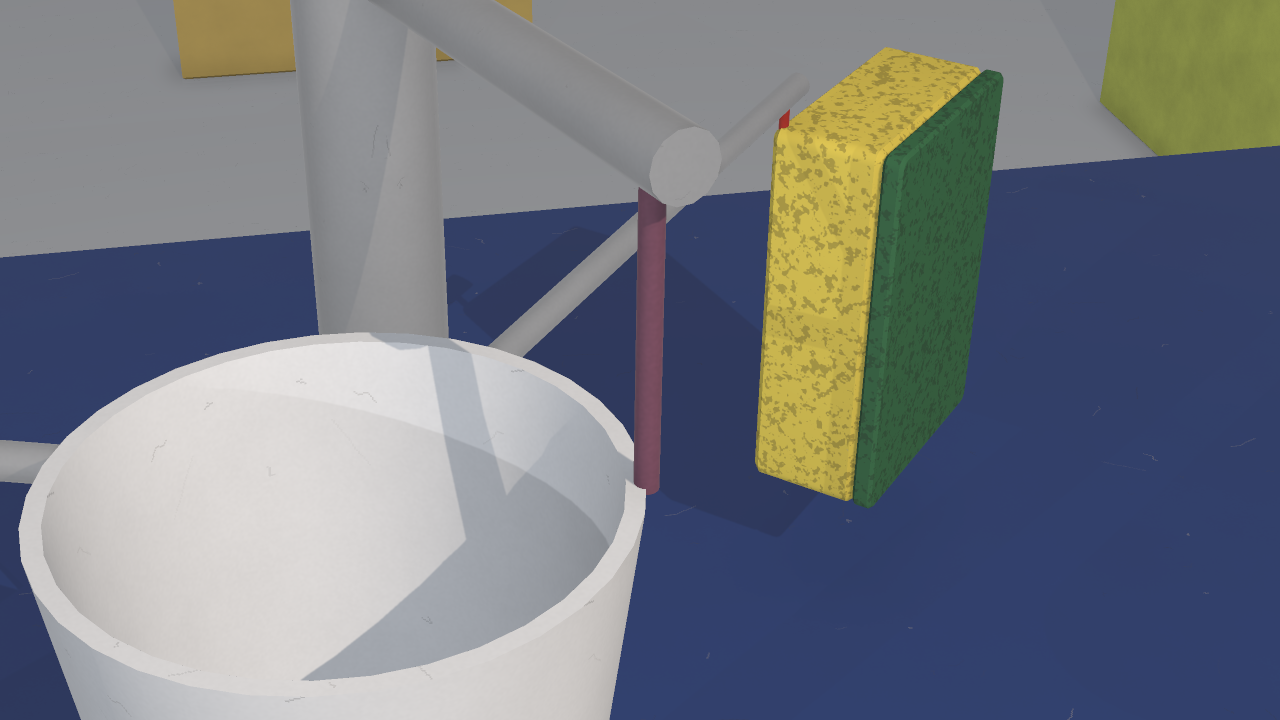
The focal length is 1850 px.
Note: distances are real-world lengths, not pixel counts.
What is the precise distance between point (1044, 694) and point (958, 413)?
0.485 feet

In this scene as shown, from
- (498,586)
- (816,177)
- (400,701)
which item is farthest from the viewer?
(816,177)

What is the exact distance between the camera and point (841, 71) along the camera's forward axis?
2735mm

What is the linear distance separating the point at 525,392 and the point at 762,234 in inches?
19.07

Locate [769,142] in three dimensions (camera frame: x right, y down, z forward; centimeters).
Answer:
(17.6, -29.6, 251.8)

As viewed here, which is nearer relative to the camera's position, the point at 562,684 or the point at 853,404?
the point at 562,684

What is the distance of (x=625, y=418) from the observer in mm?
651

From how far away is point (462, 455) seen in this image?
0.308m

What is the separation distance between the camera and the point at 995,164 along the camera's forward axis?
246.9 centimetres

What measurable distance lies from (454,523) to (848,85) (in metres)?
0.254

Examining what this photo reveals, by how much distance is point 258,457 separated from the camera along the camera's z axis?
30.5 cm

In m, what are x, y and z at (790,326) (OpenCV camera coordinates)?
(0.043, -0.010, 0.527)

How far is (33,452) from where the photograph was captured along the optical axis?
0.365 m

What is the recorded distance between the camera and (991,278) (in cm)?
74.3

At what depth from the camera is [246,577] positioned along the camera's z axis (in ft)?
1.023

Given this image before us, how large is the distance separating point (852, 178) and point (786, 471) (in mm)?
101

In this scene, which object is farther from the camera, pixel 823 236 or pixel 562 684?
pixel 823 236

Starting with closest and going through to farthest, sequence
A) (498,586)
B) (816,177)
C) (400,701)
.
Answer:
1. (400,701)
2. (498,586)
3. (816,177)

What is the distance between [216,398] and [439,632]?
0.059m

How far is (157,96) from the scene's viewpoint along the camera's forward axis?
261.8cm

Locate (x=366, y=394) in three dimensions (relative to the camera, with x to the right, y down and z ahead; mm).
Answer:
(-45, 6, 306)

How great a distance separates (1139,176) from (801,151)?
0.375m
